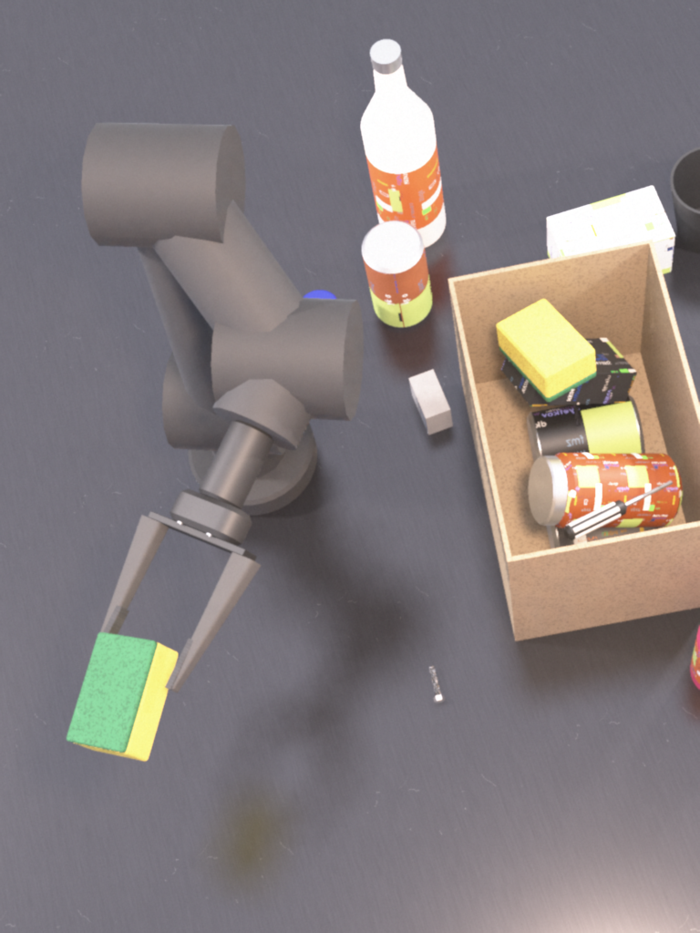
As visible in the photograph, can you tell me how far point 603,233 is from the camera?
5.572ft

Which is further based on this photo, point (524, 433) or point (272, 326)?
point (524, 433)

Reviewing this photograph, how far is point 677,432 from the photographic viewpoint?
1.56 m

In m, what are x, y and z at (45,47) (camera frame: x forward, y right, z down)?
(2.005, -0.387, -0.532)

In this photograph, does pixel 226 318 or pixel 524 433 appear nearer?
pixel 226 318

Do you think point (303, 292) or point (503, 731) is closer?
point (503, 731)

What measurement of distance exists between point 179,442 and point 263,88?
22.38 inches

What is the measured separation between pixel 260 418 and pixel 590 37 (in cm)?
83.9

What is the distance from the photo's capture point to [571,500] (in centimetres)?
146.7

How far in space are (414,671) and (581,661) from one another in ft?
0.55

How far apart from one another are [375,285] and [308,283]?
0.430 feet

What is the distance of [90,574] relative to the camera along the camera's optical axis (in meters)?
1.69

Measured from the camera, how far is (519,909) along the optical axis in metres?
1.49

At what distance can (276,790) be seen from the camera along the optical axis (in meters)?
1.56

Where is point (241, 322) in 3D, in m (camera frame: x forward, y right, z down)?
(1.320, -0.091, -0.121)

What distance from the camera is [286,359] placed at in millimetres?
1315

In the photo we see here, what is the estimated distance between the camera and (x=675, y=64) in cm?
187.1

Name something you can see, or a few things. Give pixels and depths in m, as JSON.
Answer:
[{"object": "sponge", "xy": [122, 696], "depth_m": 1.291}]
